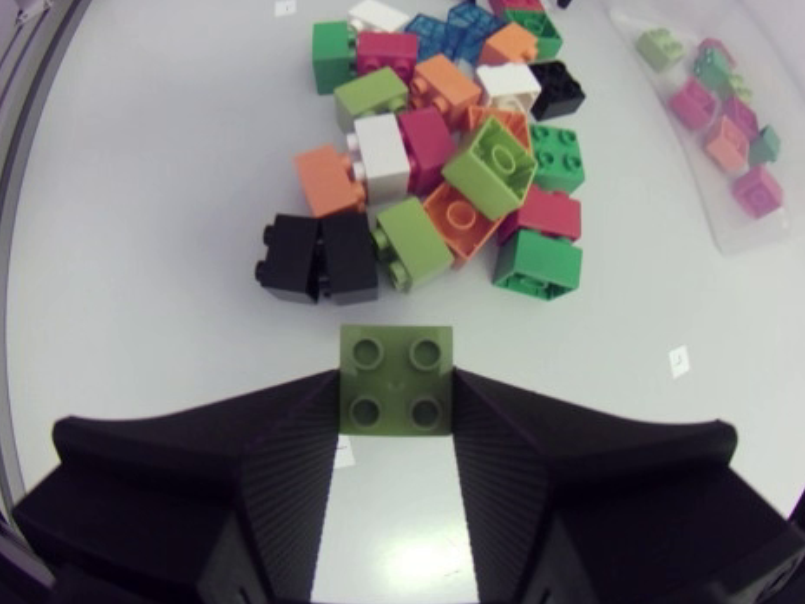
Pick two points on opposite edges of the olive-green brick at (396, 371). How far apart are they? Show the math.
Actual size ~ 2.9 cm
Edge pixels: (395, 437), (397, 327)
Size in the image = sqrt((397 - 395)**2 + (437 - 327)**2) = 110 px
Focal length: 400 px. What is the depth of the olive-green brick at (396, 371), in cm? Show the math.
Depth = focal length * actual size / size in the image = 400 * 2.9 / 110 = 10.5 cm
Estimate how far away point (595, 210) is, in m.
0.203
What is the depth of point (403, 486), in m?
0.164
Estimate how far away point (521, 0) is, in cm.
21.9
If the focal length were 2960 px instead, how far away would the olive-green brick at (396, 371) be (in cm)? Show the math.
Depth = focal length * actual size / size in the image = 2960 * 2.9 / 110 = 78.0 cm
